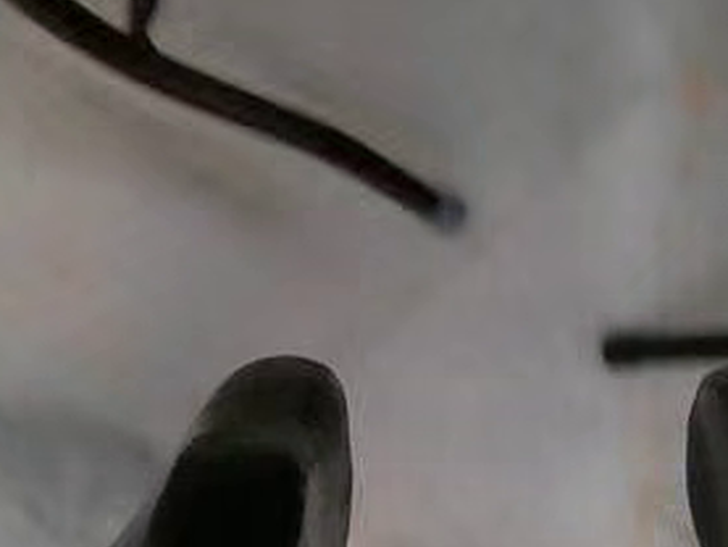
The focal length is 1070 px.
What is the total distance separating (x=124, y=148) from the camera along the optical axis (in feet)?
2.264

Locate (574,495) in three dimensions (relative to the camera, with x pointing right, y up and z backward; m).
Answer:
(0.134, -0.142, -0.668)

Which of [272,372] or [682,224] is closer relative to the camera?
[272,372]

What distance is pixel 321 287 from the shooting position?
68.1 cm

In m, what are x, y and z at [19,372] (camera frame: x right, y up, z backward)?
(-0.214, -0.061, -0.652)

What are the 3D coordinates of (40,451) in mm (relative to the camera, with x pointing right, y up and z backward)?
(-199, -109, -642)

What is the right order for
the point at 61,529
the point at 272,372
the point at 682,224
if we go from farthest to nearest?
1. the point at 682,224
2. the point at 61,529
3. the point at 272,372

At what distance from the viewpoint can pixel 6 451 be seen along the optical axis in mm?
640

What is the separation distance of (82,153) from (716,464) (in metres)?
0.636

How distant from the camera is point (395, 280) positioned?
687mm

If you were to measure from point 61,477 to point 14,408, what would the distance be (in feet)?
0.170

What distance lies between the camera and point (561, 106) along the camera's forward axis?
73.7 centimetres

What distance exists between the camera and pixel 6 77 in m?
0.695

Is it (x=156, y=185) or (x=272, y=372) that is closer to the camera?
(x=272, y=372)

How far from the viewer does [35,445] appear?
0.643 meters

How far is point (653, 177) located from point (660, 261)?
0.061 metres

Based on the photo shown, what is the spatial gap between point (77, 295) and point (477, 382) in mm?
259

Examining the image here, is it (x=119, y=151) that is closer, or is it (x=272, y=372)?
(x=272, y=372)

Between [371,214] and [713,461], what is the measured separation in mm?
602

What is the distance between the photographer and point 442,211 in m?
0.683

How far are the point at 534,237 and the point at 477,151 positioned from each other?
7.1cm

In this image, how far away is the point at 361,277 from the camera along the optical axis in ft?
2.246

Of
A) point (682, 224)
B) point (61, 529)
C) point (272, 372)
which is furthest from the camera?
point (682, 224)
